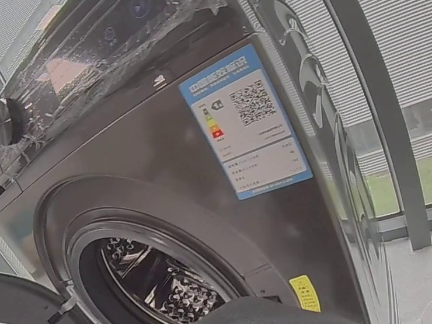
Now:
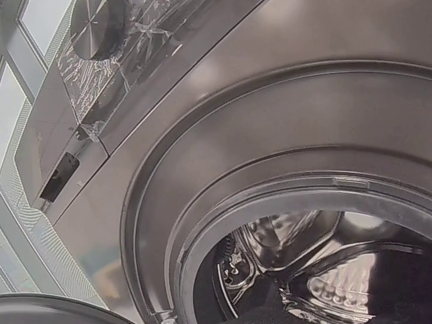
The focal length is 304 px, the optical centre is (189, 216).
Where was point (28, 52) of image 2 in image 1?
out of view
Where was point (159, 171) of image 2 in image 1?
[52, 204]
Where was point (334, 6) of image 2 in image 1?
[119, 151]
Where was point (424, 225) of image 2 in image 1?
[174, 253]
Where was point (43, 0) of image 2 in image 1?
out of view
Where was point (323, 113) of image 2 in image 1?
[124, 194]
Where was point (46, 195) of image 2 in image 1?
out of view
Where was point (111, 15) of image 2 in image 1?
[15, 124]
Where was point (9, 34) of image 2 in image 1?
out of view
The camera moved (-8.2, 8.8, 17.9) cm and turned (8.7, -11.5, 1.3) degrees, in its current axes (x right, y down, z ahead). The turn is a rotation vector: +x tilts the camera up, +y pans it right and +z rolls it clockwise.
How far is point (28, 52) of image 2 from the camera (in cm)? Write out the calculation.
Match in image 1: out of view, so can't triangulate
Estimated depth ~ 137.0 cm
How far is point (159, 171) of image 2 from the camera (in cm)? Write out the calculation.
Match in image 1: (52, 204)
Lens distortion: too large to triangulate
Estimated depth ~ 25.3 cm
